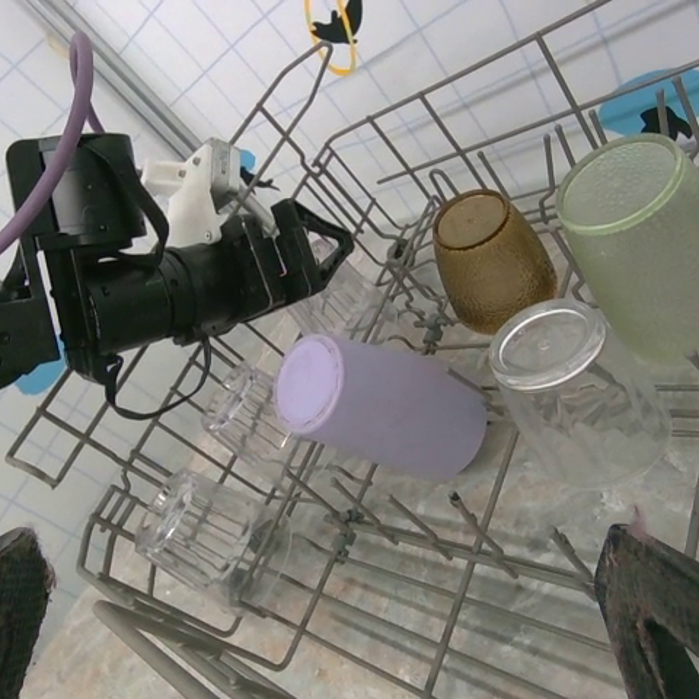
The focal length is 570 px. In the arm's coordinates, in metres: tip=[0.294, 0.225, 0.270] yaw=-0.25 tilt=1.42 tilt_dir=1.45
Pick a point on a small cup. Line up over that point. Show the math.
Small cup: at (492, 258)
Going straight down, the gripper lands: below the image
Error right in the image ≈ 0.028 m
Error up in the image ≈ 0.263 m
Image right, in the arm's axes = (cos(yaw), sin(yaw)) = (cos(-0.25), sin(-0.25)) = (0.969, -0.247)
Image up, in the arm's axes = (-sin(yaw), cos(yaw)) = (0.247, 0.969)
Move = error right × image right + error up × image up = 0.028 × (0.969, -0.247) + 0.263 × (0.247, 0.969) = (0.092, 0.248) m
Goal = tip + move = (0.294, 0.225) + (0.092, 0.248) = (0.386, 0.473) m
Distance to move = √(0.092² + 0.248²) = 0.265 m
Lined up to begin with (within 0.02 m)? 0.265 ≥ 0.02, so no
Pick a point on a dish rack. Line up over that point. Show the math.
Dish rack: at (421, 589)
Going straight down, the gripper lands: below the image
Error right in the image ≈ -0.124 m
Error up in the image ≈ 0.152 m
Image right, in the arm's axes = (cos(yaw), sin(yaw)) = (cos(-0.25), sin(-0.25)) = (0.969, -0.247)
Image up, in the arm's axes = (-sin(yaw), cos(yaw)) = (0.247, 0.969)
Move = error right × image right + error up × image up = -0.124 × (0.969, -0.247) + 0.152 × (0.247, 0.969) = (-0.083, 0.178) m
Goal = tip + move = (0.294, 0.225) + (-0.083, 0.178) = (0.211, 0.403) m
Distance to move = √((-0.083)² + 0.178²) = 0.196 m
Lined up to begin with (within 0.02 m)? 0.196 ≥ 0.02, so no
